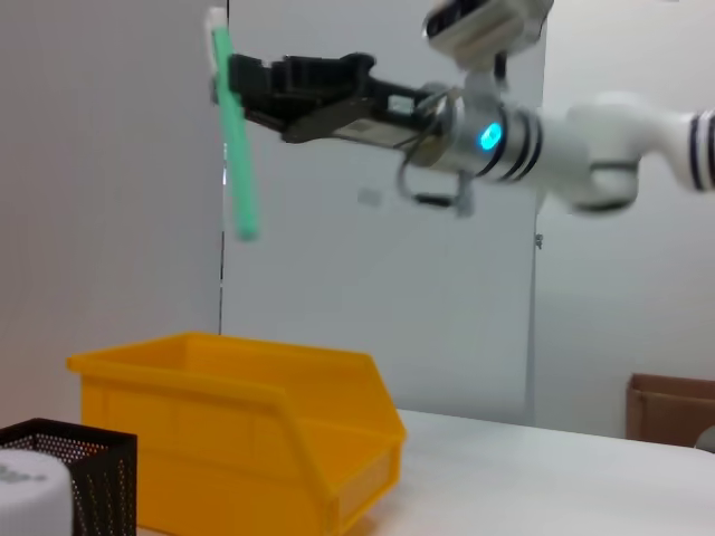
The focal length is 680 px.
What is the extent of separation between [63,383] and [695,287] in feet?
7.297

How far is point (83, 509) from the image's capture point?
327 mm

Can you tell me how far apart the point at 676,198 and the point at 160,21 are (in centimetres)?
206.2

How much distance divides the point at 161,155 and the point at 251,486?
1.484ft

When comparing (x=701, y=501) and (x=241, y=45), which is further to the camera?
(x=241, y=45)

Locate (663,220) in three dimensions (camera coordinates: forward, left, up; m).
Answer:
(2.357, -1.074, 0.174)

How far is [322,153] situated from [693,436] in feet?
6.466

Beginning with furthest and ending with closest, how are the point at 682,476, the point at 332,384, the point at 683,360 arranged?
the point at 683,360 > the point at 682,476 > the point at 332,384

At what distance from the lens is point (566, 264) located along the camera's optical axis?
8.019 feet

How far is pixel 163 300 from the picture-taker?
79.4 cm

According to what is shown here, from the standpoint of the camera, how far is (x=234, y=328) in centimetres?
92.3

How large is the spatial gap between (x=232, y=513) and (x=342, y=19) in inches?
24.80

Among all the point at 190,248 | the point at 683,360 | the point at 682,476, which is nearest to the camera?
the point at 682,476

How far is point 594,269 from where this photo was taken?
241.9cm

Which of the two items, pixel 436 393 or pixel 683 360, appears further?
pixel 683 360

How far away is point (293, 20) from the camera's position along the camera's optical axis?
87.8 centimetres

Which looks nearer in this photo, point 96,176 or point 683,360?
point 96,176

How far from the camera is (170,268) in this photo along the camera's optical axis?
80.3cm

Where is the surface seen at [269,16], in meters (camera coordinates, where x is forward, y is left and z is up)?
(0.885, 0.103, 0.330)

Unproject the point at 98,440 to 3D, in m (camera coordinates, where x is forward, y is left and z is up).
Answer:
(0.371, 0.136, -0.092)

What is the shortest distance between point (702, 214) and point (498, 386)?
5.988 ft

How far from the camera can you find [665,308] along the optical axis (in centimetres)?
236.5

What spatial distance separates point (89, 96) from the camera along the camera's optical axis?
662 mm
